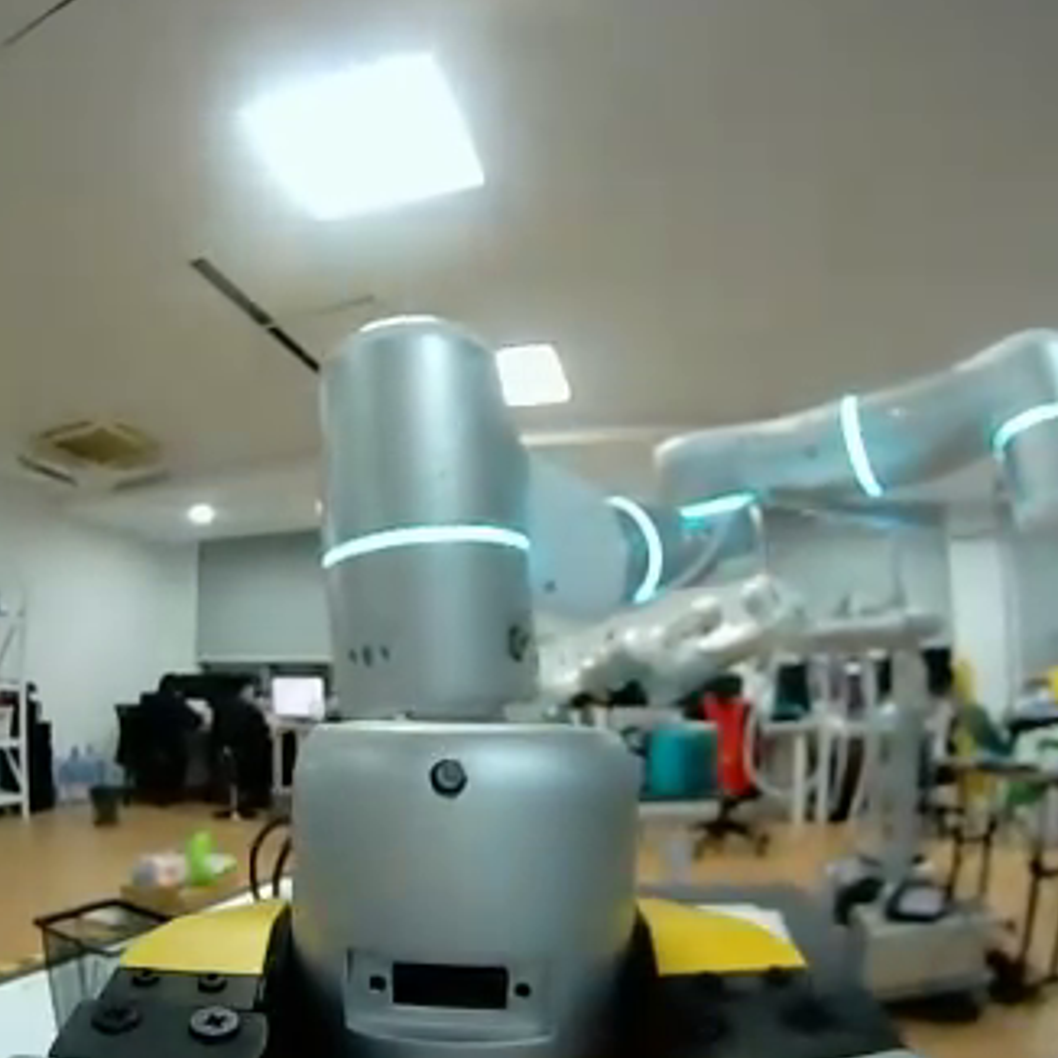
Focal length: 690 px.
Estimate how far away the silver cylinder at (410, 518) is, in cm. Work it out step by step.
Physical size ≈ 9.3 cm
Endpoints: (327, 522), (528, 513)
Apparent size = √((528 − 327)² + (522 − 513)²) = 201 px
Depth = focal length × physical size ÷ apparent size = 690 × 9.3 ÷ 201 = 31.9 cm
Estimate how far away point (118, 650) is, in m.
5.349
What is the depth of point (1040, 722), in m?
3.268
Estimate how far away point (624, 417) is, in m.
3.912
